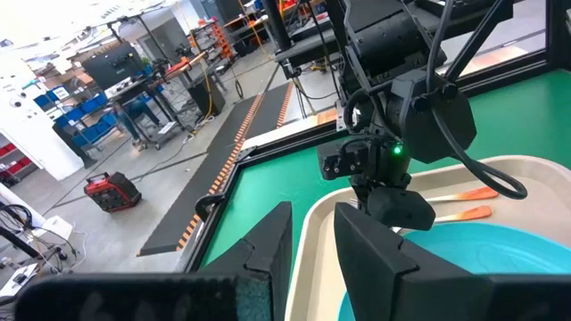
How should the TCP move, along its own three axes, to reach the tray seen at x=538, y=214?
32 cm right, 14 cm down, 24 cm forward
